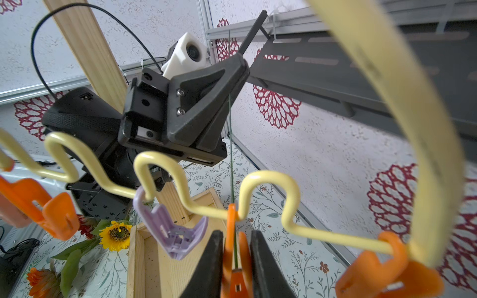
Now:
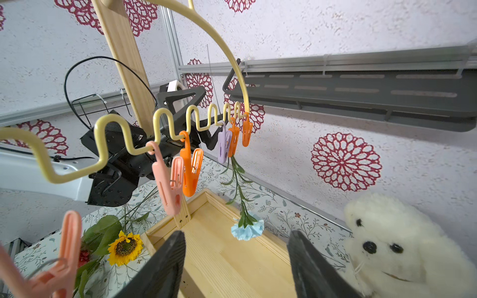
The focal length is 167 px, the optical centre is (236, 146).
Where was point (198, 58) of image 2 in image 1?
[226, 18]
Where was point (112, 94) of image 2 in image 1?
[133, 65]
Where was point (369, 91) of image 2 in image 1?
out of view
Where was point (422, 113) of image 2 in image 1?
out of view
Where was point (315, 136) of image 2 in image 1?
[384, 160]
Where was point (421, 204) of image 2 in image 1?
out of view
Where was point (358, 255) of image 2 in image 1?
out of view
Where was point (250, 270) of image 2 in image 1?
out of view
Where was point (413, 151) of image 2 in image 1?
out of view
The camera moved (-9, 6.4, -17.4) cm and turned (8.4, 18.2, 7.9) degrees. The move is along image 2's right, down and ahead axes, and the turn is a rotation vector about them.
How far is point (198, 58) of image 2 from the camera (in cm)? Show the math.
Match in image 1: (226, 18)
Lens distortion: small, but non-square pixels can throw off triangulation
Estimated depth: about 71.6 cm
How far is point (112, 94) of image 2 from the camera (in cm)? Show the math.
Match in image 1: (133, 65)
Lens distortion: small, but non-square pixels can throw off triangulation
Estimated depth: about 65.6 cm
